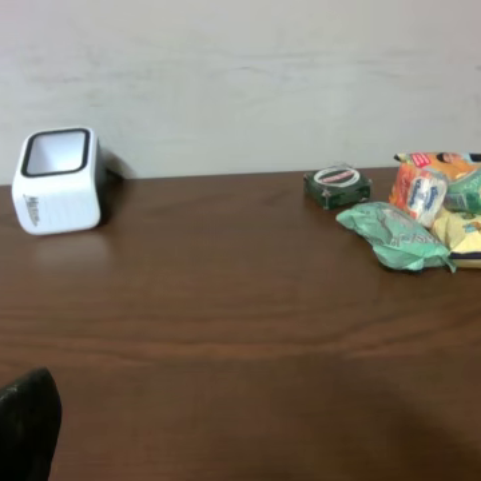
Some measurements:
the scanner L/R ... left
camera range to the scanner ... 456mm
